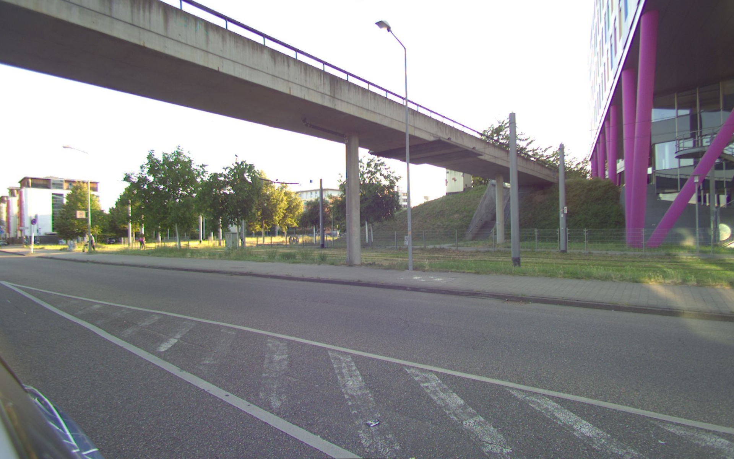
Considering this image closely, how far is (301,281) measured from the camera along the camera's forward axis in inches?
511

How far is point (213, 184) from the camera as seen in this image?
22490 millimetres

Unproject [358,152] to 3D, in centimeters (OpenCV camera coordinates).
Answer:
(-13, -338, 1752)

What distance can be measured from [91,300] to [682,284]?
1445 centimetres

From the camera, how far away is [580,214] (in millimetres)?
32628

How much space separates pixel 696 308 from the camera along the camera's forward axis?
719cm

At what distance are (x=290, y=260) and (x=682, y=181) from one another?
3048cm

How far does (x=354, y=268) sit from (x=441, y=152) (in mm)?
10199

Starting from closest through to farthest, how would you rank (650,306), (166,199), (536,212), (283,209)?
(650,306) < (166,199) < (536,212) < (283,209)

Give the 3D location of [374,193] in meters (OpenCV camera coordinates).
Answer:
(1.17, -2.94, 33.36)

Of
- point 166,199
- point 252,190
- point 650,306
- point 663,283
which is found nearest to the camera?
point 650,306

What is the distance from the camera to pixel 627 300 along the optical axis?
8038 millimetres

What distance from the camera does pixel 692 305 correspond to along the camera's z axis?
7.47 m

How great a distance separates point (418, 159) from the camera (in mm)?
23972

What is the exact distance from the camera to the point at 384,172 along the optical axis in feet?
114

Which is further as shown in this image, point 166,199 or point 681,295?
point 166,199

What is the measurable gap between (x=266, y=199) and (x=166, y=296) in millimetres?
45310

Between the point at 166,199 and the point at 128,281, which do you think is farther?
the point at 166,199

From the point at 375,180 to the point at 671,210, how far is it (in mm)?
23567

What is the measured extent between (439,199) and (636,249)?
26.0 meters

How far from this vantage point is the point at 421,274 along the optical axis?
43.5 feet

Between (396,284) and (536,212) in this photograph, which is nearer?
(396,284)

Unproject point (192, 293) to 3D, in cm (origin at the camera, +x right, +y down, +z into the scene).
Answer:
(-451, 168, 1020)
